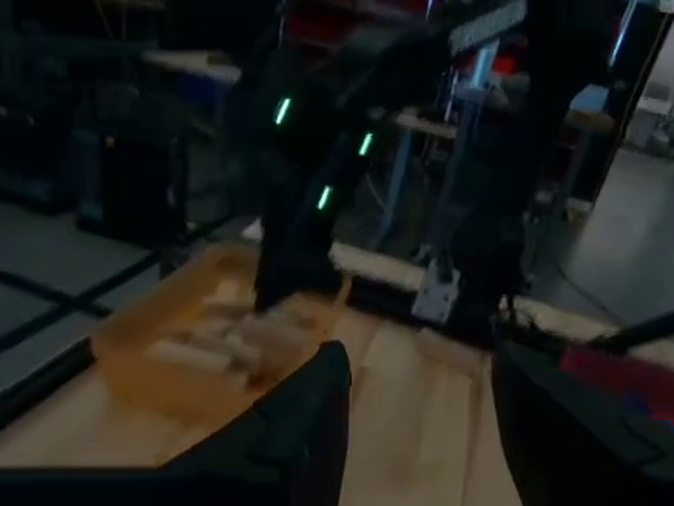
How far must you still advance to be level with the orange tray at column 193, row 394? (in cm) 28.6
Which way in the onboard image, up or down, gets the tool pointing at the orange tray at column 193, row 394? down
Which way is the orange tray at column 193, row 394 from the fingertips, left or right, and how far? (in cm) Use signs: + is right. -17.7
